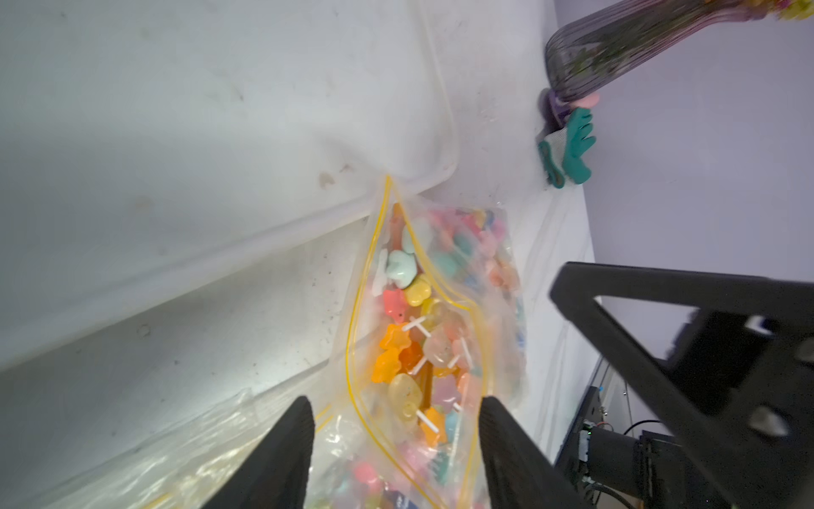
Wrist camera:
The white tray at [204, 128] appears at a camera distance of 0.119 m.
The horizontal and vertical correction to target the white tray at [204, 128] is 0.081 m to the left and 0.077 m up.
To bring the tool in line with the ziploc bag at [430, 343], nudge it right.
